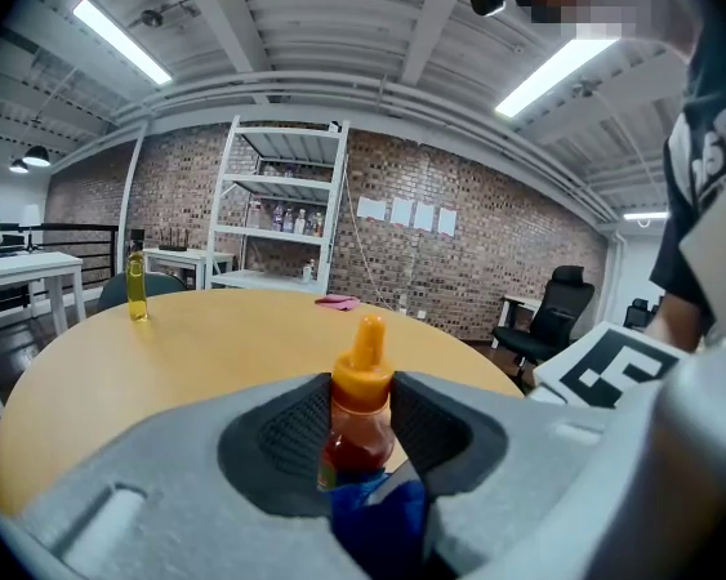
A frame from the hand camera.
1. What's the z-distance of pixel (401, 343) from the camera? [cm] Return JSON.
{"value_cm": 51}
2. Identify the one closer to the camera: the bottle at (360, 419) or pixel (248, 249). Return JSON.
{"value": "bottle at (360, 419)"}
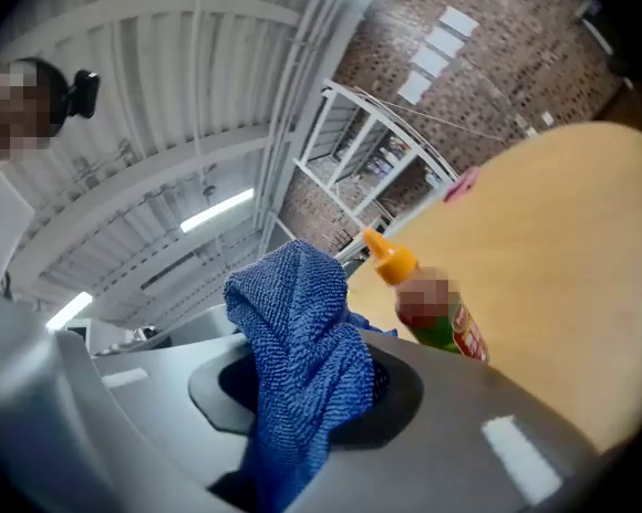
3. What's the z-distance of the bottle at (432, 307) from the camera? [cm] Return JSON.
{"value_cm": 11}
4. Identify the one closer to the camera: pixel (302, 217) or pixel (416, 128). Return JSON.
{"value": "pixel (416, 128)"}
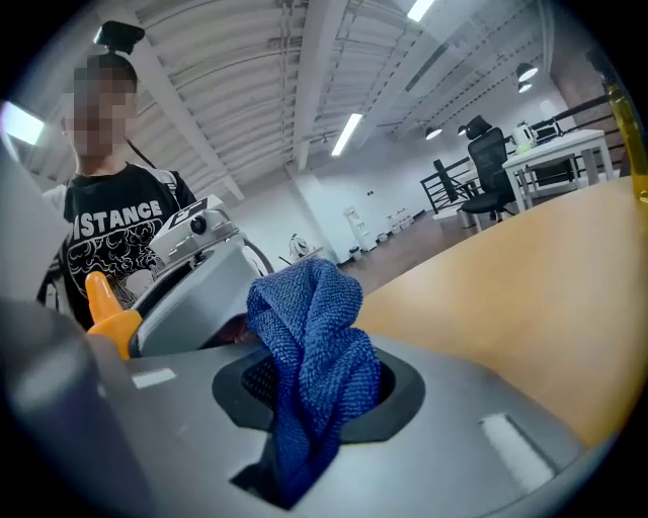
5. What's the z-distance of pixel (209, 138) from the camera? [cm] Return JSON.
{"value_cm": 163}
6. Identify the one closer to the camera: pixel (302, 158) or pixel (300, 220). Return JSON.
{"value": "pixel (302, 158)"}
